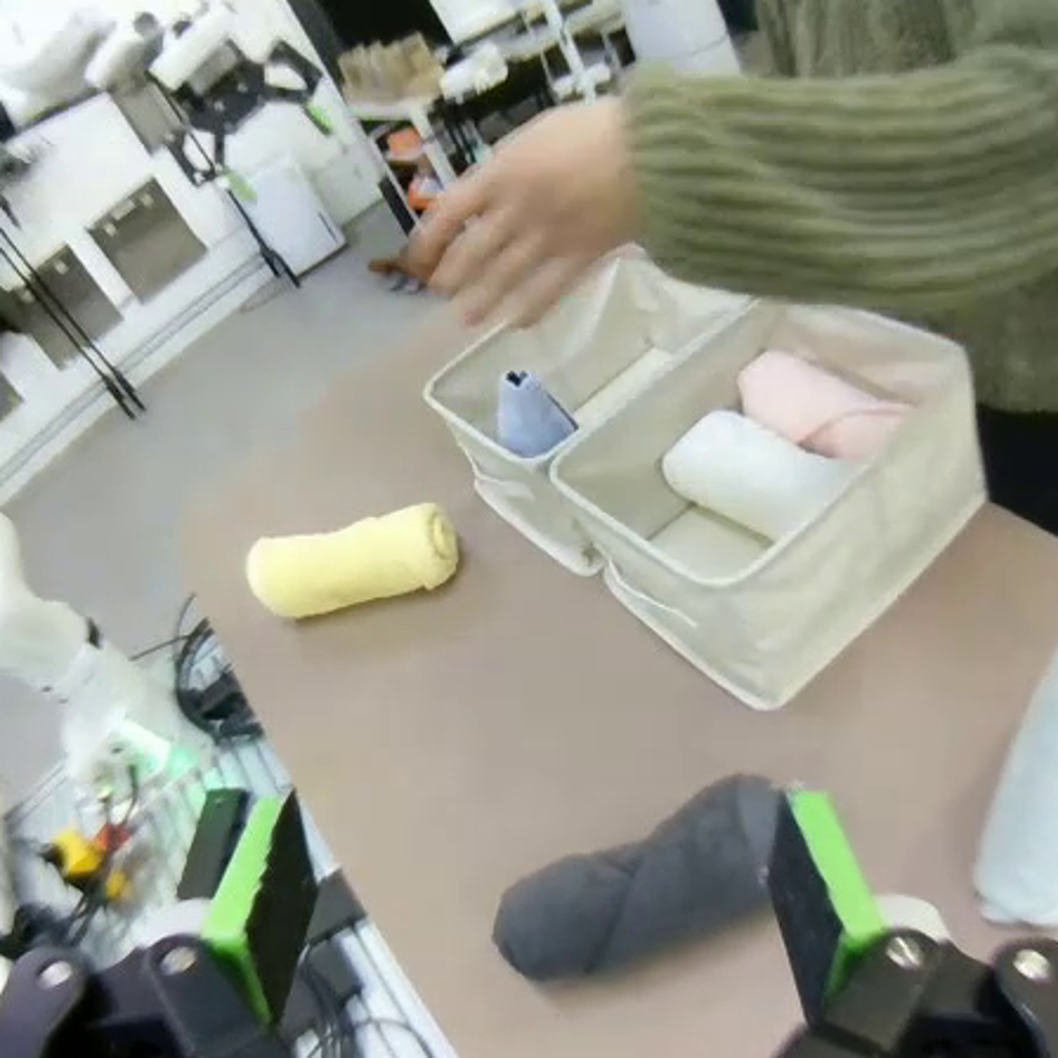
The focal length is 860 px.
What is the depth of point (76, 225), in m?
3.607
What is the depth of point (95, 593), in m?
2.948
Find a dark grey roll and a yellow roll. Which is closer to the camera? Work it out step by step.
Dark grey roll: at (598, 912), depth ≈ 49.2 cm
Yellow roll: at (393, 553), depth ≈ 80.8 cm
Compare the depths: 49.2 < 80.8
Closer: dark grey roll
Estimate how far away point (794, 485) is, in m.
0.645
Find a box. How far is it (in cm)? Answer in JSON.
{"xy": [754, 608], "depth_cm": 53.8}
